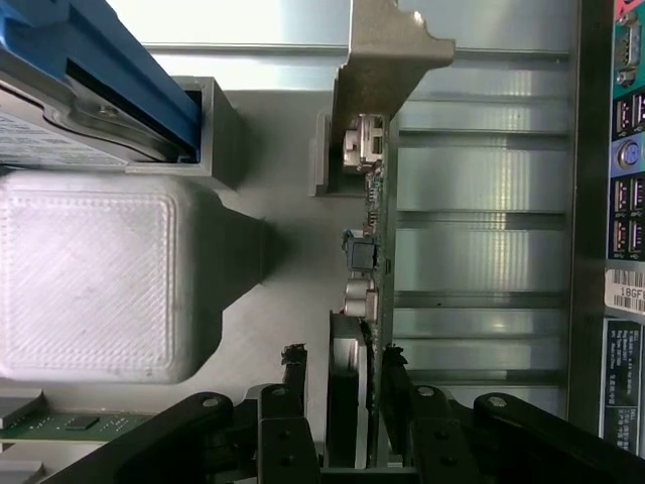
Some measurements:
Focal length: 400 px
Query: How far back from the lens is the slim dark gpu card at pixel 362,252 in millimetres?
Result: 127
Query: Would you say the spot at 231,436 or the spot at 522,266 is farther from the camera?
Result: spot at 522,266
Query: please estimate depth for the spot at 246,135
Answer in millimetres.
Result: 190
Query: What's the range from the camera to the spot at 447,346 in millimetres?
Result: 197
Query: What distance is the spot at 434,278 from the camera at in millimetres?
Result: 196
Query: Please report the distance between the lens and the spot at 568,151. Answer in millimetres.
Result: 187
